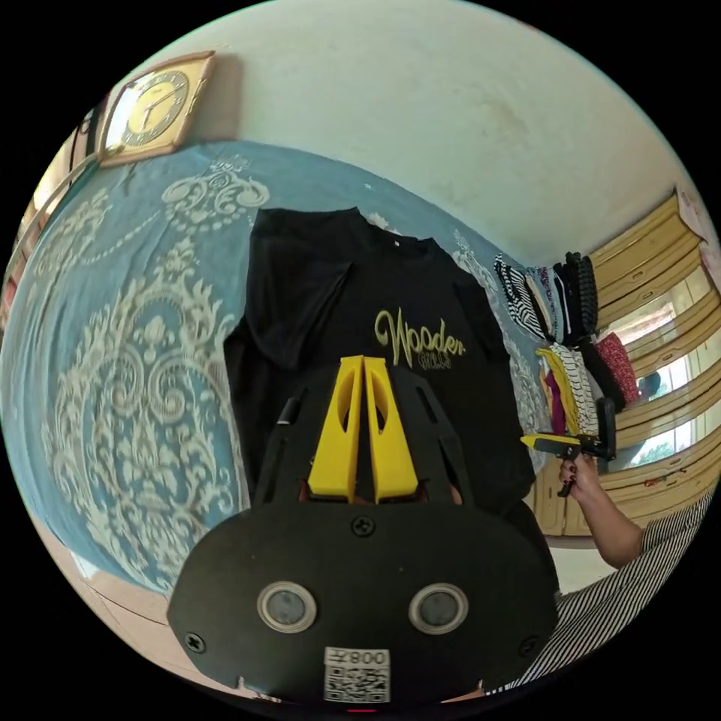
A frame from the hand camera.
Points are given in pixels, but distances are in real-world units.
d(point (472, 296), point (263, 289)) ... 51.2 centimetres
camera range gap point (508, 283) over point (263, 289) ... 44.9 centimetres
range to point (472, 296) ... 51.9 centimetres
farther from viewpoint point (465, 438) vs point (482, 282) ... point (482, 282)
